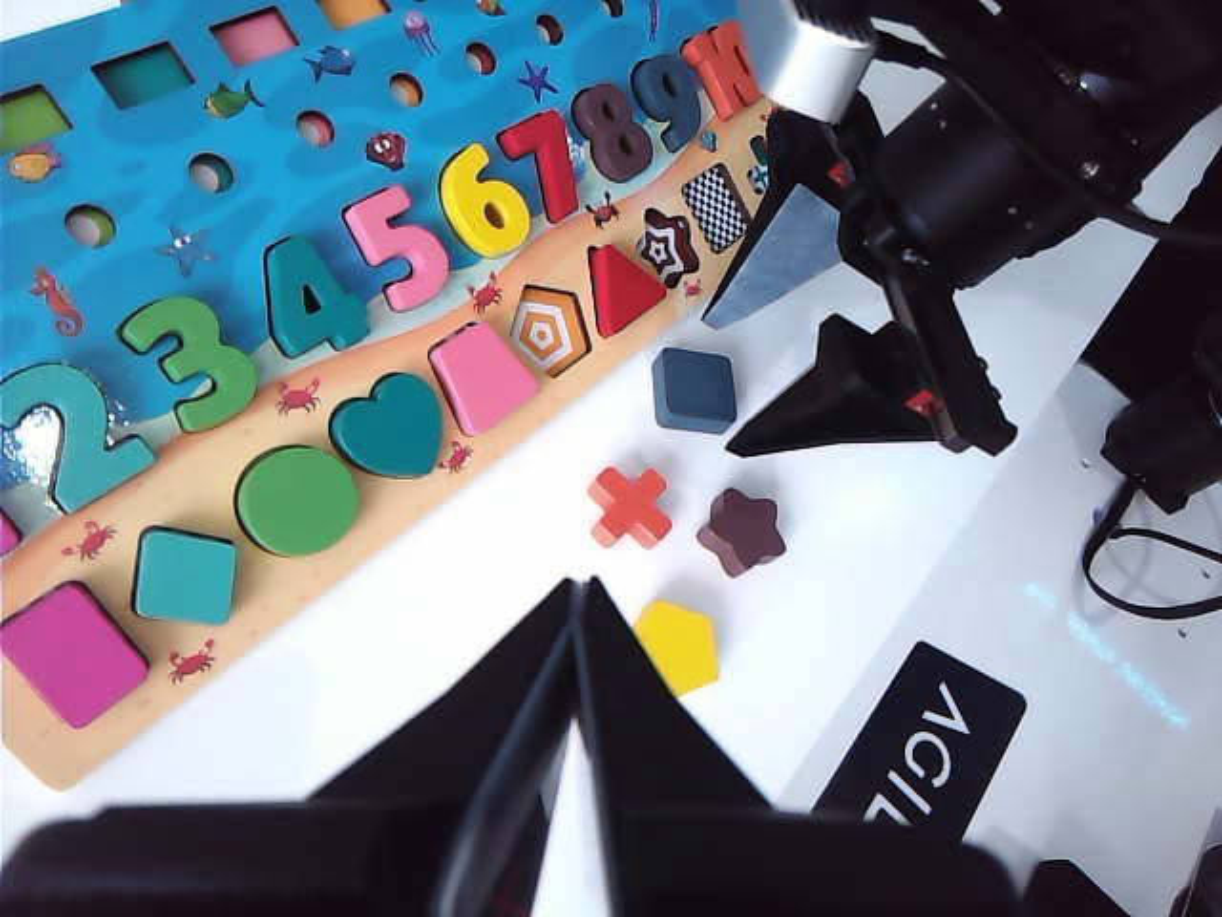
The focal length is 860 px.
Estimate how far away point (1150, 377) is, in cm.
54.1
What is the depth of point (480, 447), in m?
0.298
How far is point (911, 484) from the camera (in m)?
0.383
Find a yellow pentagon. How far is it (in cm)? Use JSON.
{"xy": [676, 635], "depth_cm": 29.8}
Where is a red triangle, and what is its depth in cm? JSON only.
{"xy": [625, 291], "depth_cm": 33.4}
